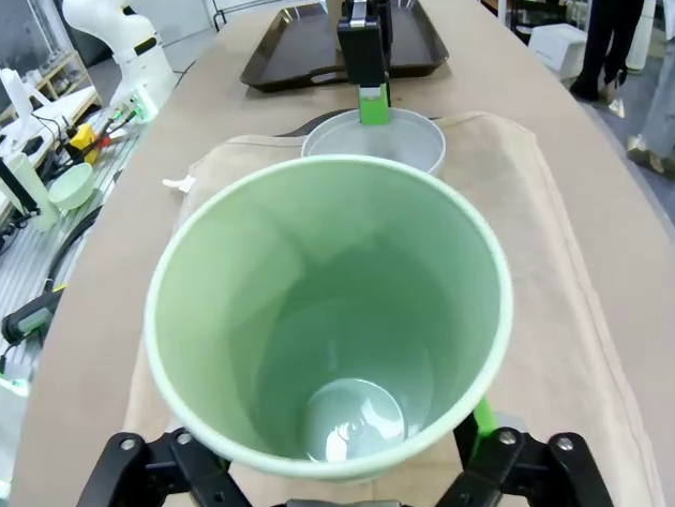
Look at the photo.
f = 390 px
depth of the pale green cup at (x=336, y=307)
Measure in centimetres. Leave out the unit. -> 15.7
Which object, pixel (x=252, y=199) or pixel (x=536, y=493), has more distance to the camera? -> pixel (x=252, y=199)
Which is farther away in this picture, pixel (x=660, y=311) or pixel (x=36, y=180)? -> pixel (x=36, y=180)
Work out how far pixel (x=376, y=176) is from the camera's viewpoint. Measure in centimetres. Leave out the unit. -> 11.8
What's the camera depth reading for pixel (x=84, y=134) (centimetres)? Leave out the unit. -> 74.0
